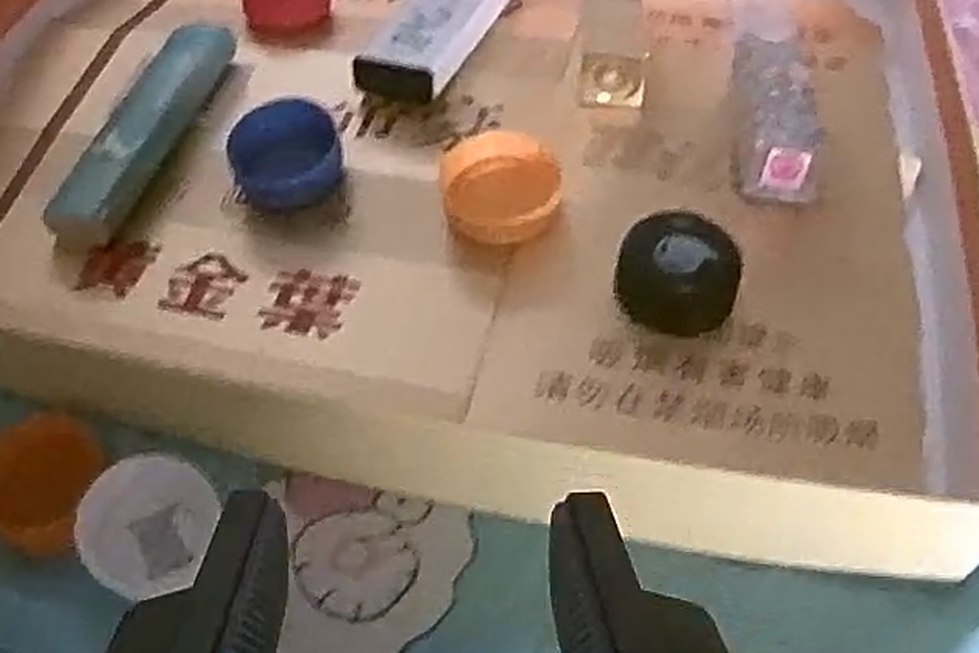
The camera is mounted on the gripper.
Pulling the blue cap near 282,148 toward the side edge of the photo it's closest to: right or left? Left
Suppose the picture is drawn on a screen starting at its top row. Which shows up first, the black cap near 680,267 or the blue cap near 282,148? The blue cap
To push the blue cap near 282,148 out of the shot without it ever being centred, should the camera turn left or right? Right
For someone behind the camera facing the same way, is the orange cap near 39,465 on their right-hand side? No
